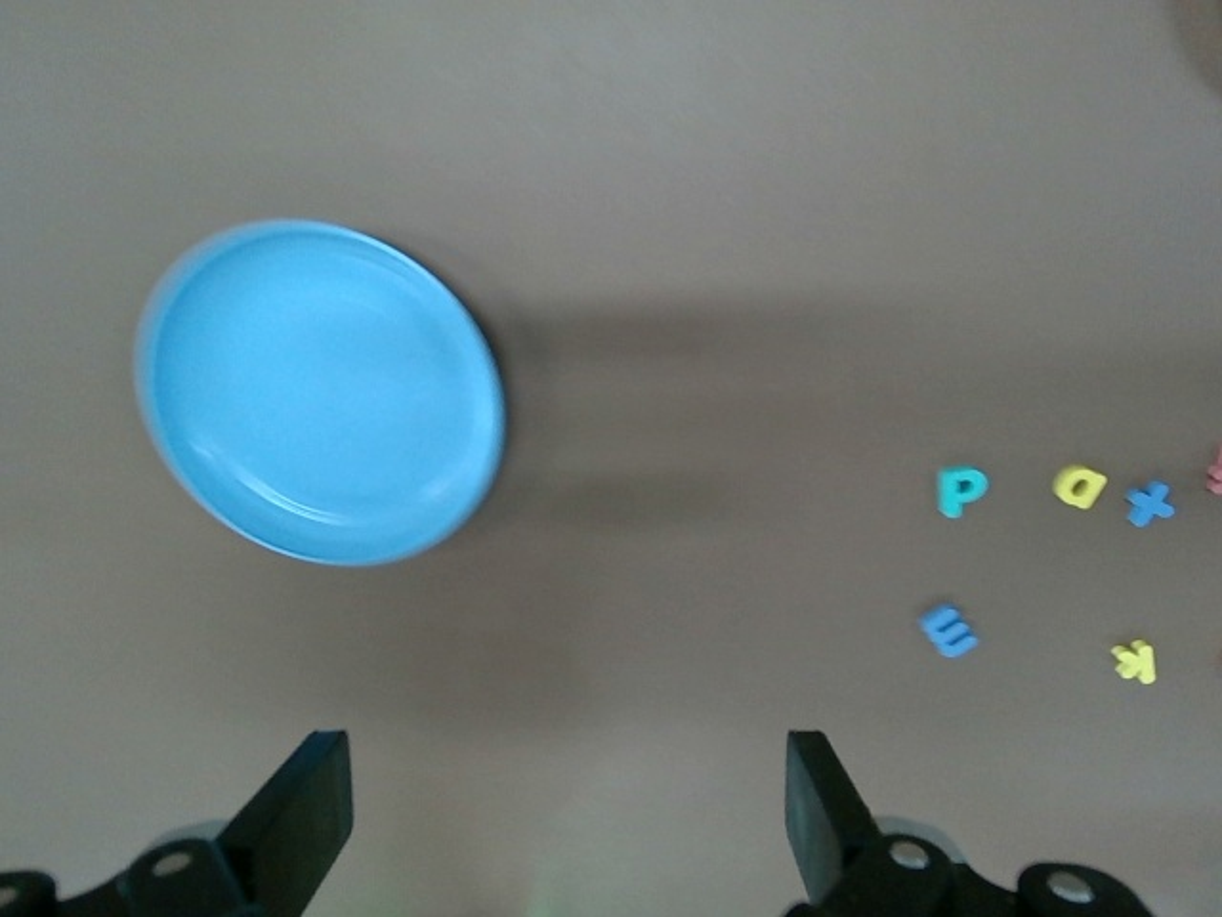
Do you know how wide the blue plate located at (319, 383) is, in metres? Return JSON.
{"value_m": 0.219}
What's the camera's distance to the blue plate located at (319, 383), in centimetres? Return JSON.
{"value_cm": 42.8}
